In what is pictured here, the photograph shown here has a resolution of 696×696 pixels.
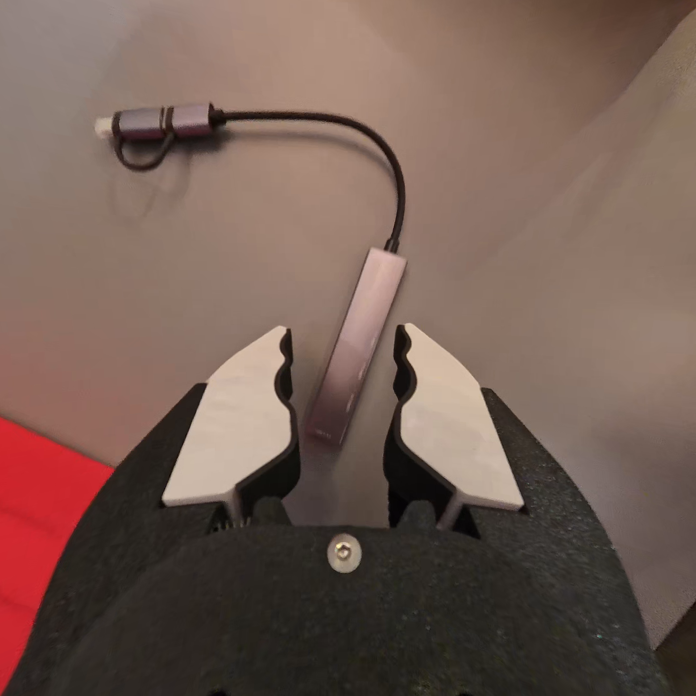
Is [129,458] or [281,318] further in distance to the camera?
[281,318]

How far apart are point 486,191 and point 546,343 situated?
0.090m

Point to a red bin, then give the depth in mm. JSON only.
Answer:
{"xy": [41, 497], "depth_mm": 128}

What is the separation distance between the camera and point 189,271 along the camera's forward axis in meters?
0.159

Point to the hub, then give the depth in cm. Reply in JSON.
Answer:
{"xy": [357, 350], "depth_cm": 16.1}

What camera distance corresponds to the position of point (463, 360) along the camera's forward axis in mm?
163

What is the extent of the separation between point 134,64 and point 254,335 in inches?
6.06

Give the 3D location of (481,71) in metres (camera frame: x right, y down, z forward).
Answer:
(0.071, -0.146, 0.155)

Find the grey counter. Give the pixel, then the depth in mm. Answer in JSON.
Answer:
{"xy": [527, 263], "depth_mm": 161}

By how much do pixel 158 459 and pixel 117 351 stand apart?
126mm

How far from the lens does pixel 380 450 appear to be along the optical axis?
166 millimetres

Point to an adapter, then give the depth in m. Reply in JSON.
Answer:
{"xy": [162, 122], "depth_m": 0.146}

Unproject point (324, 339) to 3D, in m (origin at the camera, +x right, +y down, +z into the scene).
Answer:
(-0.013, -0.005, 0.162)

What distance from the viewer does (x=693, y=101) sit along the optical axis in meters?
0.156

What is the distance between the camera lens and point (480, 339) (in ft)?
0.534

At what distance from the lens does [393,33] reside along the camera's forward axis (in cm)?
15.3

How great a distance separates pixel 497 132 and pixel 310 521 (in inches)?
9.36

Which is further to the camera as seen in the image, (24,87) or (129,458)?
(24,87)

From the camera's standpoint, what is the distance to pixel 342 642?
0.132 ft

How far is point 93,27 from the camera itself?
0.152 metres

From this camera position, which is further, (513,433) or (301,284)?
(301,284)

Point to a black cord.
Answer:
[400, 182]
